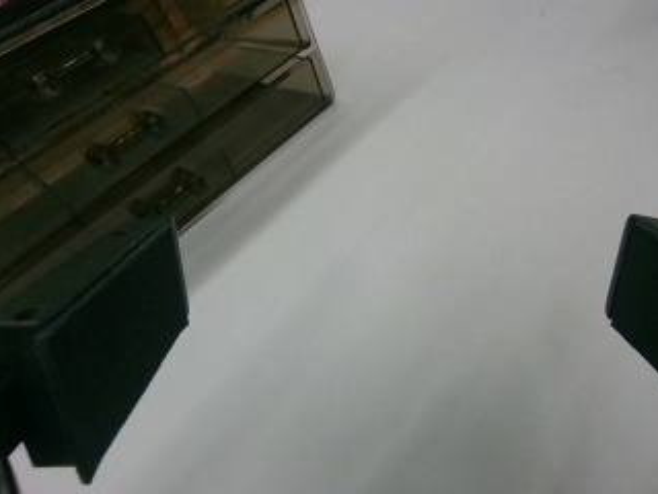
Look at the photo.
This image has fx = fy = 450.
<question>What's the range from the camera to the spot at pixel (323,110)? Answer in a sentence.</question>
<answer>The z-distance from the camera to the spot at pixel (323,110) is 11 inches.</answer>
<question>The spot at pixel (348,311) and the spot at pixel (517,336): which one is nearer to the camera? Answer in a sentence.</question>
<answer>Checking the spot at pixel (348,311) against the spot at pixel (517,336), the one with less depth is the spot at pixel (517,336).</answer>
<question>What's the distance from my viewpoint to the spot at pixel (319,379)? Answer in a sentence.</question>
<answer>The spot at pixel (319,379) appears at a camera distance of 6 inches.</answer>
<question>what depth is the spot at pixel (13,25) at
Answer in a sentence.</question>
<answer>The spot at pixel (13,25) is at a depth of 7 inches.</answer>
<question>I want to know how far the spot at pixel (486,340) is from the camera. Answer in a sentence.</question>
<answer>In camera coordinates, the spot at pixel (486,340) has a depth of 6 inches.</answer>
<question>Find the distance between the spot at pixel (126,289) and the camera. Answer in a sentence.</question>
<answer>Measured from the camera, the spot at pixel (126,289) is 3 inches away.</answer>
